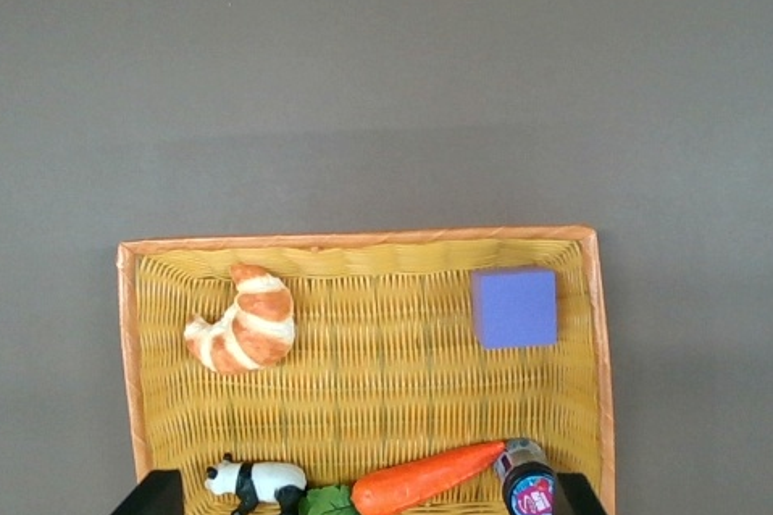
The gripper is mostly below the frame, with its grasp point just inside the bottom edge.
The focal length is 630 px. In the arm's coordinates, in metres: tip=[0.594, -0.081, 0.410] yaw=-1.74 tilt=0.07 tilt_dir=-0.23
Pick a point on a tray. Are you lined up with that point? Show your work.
Tray: pixel (386, 380)
Where the gripper would land: (395, 335)
Error right in the picture: about -0.008 m
Error up in the picture: about -0.041 m
Picture right, in the arm's axes = (cos(yaw), sin(yaw)) = (cos(-1.74), sin(-1.74)) = (-0.168, -0.986)
Picture up, in the arm's axes = (-sin(yaw), cos(yaw)) = (0.986, -0.168)
Move = error right * picture right + error up * picture up = -0.008 * (-0.168, -0.986) + (-0.041) * (0.986, -0.168) = (-0.039, 0.015) m
Target = tip + move = (0.594, -0.081) + (-0.039, 0.015) = (0.555, -0.066) m
Length of the move = sqrt((-0.039)^2 + 0.015^2) = 0.042 m
Lined up (within 0.02 m)? 0.042 >= 0.02, so no
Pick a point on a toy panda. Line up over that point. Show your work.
Toy panda: pixel (257, 483)
Where the gripper would land: (395, 335)
Error right in the picture: about -0.122 m
Error up in the picture: about -0.125 m
Picture right, in the arm's axes = (cos(yaw), sin(yaw)) = (cos(-1.74), sin(-1.74)) = (-0.168, -0.986)
Picture up, in the arm's axes = (-sin(yaw), cos(yaw)) = (0.986, -0.168)
Move = error right * picture right + error up * picture up = -0.122 * (-0.168, -0.986) + (-0.125) * (0.986, -0.168) = (-0.103, 0.141) m
Target = tip + move = (0.594, -0.081) + (-0.103, 0.141) = (0.491, 0.060) m
Length of the move = sqrt((-0.103)^2 + 0.141^2) = 0.175 m
Lined up before moving (within 0.02 m)? 0.175 >= 0.02, so no
